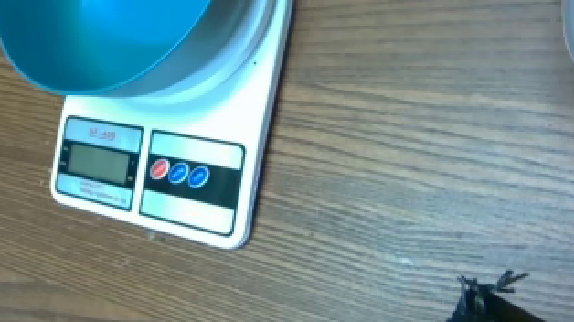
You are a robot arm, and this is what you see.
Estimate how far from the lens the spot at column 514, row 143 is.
33.1 centimetres.

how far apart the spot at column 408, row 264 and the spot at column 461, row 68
10.9 centimetres.

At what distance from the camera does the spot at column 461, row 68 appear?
34.4 centimetres.

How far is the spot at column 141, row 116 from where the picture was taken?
37.8 centimetres.

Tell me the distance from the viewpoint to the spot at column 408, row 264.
33.7 centimetres.

